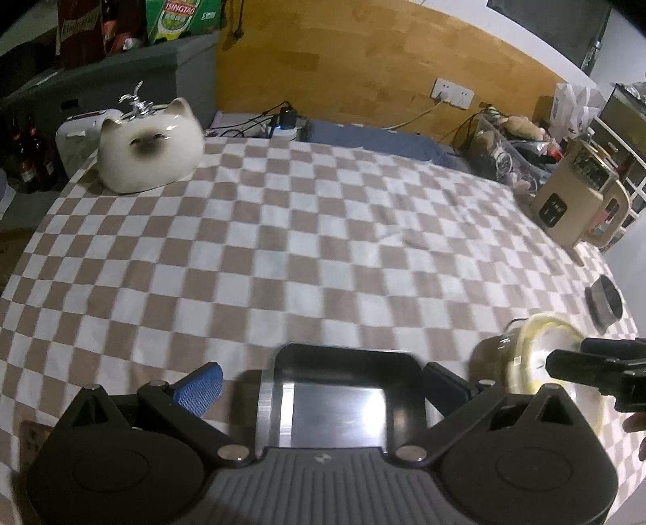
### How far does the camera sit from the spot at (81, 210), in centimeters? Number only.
34.2

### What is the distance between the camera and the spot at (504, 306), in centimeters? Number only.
37.1

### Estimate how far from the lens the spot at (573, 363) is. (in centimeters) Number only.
20.2

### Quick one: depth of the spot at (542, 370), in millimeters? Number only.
286

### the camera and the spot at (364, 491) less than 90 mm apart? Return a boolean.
True

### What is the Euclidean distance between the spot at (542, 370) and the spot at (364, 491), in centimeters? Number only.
35.5

